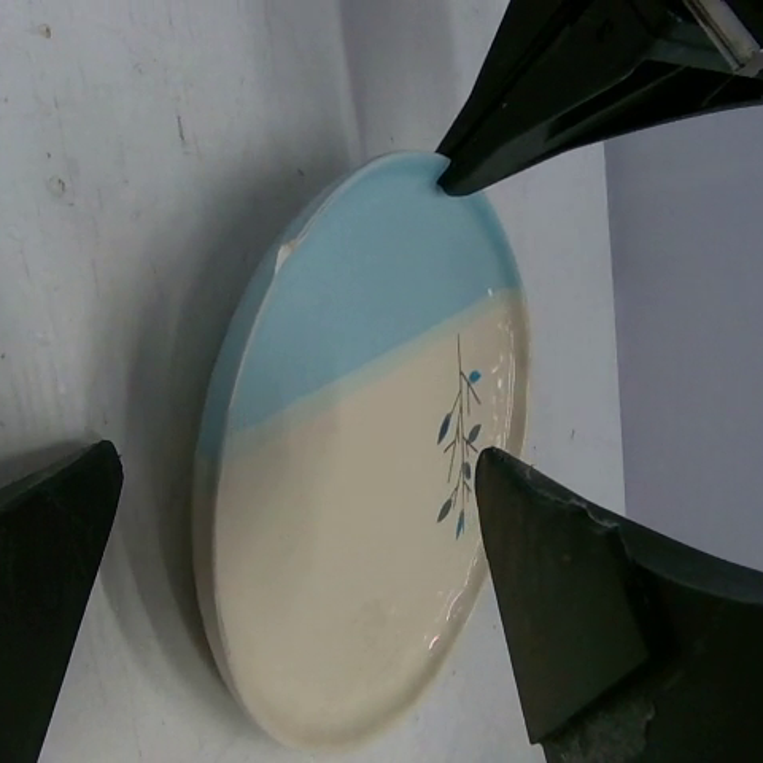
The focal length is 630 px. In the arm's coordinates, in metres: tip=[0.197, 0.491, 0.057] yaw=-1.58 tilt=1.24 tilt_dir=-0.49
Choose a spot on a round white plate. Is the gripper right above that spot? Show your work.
Round white plate: pixel (371, 369)
Where the gripper would land: (228, 459)
Error right in the image ≈ 0.066 m
Error up in the image ≈ 0.032 m
Image right, in the arm's axes = (cos(yaw), sin(yaw)) = (cos(-1.58), sin(-1.58)) = (-0.009, -1.000)
Image up, in the arm's axes = (-sin(yaw), cos(yaw)) = (1.000, -0.009)
Move = error right × image right + error up × image up = 0.066 × (-0.009, -1.000) + 0.032 × (1.000, -0.009) = (0.031, -0.066) m
New position = tip + move = (0.197, 0.491) + (0.031, -0.066) = (0.228, 0.425) m
Distance to move = √(0.031² + (-0.066)²) = 0.073 m
Lined up (within 0.02 m)? 0.073 ≥ 0.02, so no
